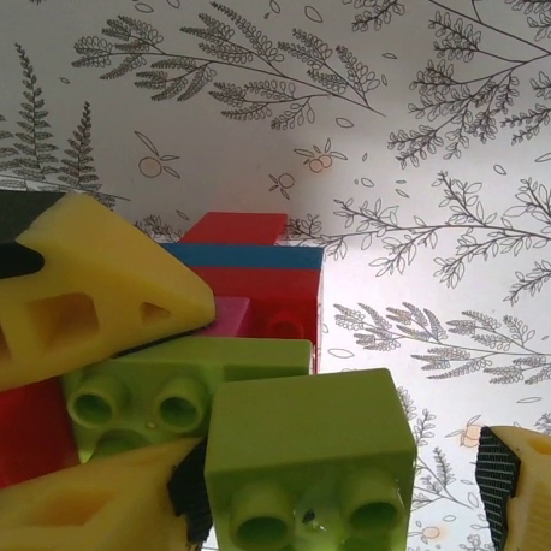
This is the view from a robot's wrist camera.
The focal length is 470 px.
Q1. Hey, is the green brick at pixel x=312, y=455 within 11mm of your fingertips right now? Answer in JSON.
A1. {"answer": false}

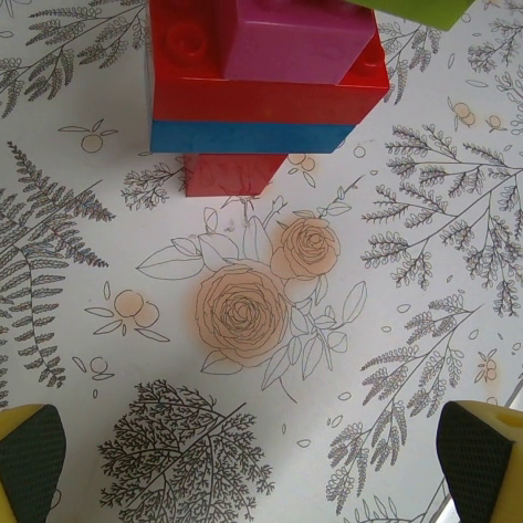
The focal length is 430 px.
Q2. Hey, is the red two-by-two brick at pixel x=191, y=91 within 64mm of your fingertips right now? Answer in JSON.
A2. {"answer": false}

